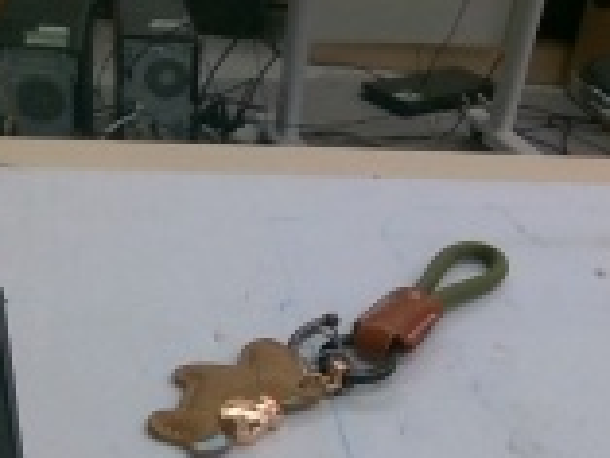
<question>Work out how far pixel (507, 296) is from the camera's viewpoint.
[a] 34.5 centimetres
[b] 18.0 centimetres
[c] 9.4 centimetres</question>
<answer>a</answer>
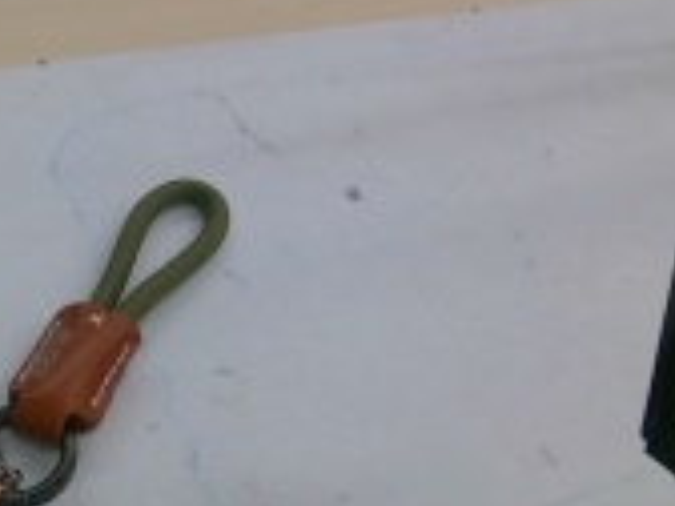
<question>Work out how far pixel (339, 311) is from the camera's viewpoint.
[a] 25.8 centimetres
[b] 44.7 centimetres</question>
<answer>a</answer>
